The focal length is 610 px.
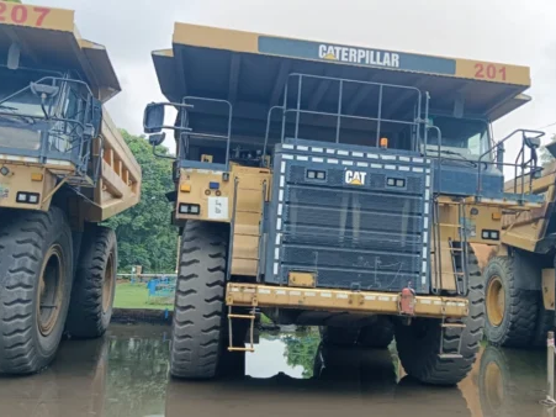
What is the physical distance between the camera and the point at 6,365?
20.4 feet

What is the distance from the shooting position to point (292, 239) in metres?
5.91

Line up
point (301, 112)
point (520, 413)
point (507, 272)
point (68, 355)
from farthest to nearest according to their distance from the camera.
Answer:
point (507, 272) → point (68, 355) → point (301, 112) → point (520, 413)

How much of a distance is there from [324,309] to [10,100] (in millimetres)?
4280

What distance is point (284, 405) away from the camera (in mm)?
5690

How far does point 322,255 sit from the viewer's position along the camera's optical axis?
5.93 m

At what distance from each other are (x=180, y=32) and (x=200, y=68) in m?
0.72

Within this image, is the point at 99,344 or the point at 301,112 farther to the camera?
the point at 99,344

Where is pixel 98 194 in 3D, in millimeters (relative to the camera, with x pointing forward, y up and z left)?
(8430, 193, 2446)

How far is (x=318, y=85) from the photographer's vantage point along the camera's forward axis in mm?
6871

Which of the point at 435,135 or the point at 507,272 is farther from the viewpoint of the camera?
the point at 507,272

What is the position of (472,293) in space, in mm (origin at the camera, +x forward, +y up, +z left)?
(6398, -905, -2086)

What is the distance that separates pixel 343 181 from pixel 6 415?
3.56m

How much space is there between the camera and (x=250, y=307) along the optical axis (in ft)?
19.0

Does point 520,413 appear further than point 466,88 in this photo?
No

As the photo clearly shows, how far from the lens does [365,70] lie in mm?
6585

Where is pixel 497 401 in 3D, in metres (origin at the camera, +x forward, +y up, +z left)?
(6.22, -2.01, -2.29)

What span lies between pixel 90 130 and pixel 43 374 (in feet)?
9.00

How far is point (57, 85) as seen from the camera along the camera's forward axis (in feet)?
23.6

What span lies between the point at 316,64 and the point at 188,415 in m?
3.72

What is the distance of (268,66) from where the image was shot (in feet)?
21.7

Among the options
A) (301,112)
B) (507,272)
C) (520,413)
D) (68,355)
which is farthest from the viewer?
(507,272)

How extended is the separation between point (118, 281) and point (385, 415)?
23682 mm
